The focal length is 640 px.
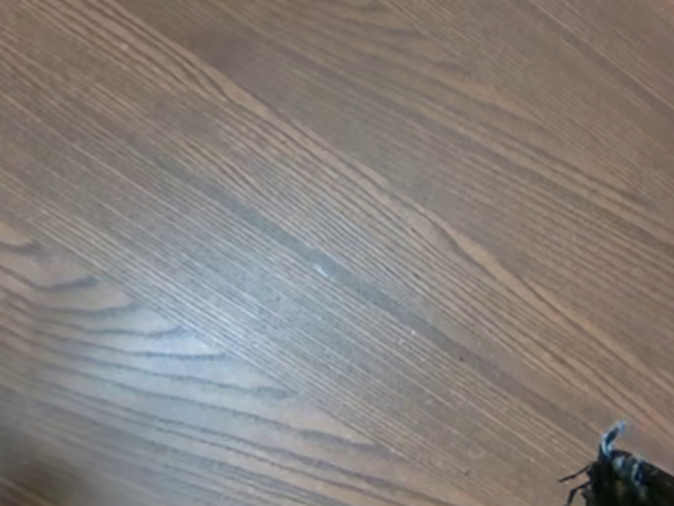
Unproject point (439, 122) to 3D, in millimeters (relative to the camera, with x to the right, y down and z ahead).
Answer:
(76, -98, 487)

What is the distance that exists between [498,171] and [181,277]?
257 millimetres

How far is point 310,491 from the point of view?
16.00 inches

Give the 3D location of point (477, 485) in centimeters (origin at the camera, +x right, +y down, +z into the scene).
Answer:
(9.6, 16.2, 45.1)

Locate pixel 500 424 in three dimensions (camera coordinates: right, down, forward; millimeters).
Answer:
(116, 123, 466)

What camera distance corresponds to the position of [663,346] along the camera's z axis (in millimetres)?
533

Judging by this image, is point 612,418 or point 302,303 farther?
point 612,418

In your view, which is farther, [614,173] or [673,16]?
[673,16]

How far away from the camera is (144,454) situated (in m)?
0.371

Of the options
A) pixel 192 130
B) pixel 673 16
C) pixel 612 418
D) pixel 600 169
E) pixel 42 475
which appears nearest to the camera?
pixel 42 475

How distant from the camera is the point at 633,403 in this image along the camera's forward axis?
0.513 metres

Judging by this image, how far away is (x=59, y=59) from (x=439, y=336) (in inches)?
12.36

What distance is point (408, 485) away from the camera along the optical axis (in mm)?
432

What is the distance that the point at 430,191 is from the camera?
47.4cm

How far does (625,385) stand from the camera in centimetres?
51.2

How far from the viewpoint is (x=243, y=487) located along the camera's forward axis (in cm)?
39.1

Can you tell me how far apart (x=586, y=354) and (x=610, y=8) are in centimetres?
30.1

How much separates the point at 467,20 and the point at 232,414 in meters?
0.351

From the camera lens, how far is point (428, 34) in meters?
0.496

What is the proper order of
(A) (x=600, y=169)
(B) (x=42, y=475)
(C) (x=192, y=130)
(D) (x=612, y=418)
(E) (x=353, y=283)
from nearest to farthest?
(B) (x=42, y=475) < (C) (x=192, y=130) < (E) (x=353, y=283) < (D) (x=612, y=418) < (A) (x=600, y=169)

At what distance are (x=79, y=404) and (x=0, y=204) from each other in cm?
12.7

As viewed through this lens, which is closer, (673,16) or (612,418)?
(612,418)

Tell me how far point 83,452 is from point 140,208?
0.150 metres
